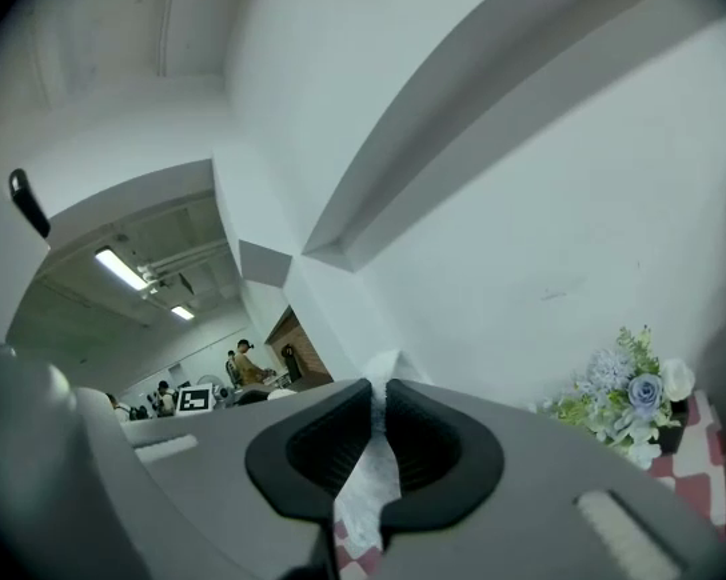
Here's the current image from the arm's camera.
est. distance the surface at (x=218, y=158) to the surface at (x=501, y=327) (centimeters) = 120.5
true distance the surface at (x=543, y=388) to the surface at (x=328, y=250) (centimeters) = 83.4
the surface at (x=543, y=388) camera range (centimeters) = 37.3
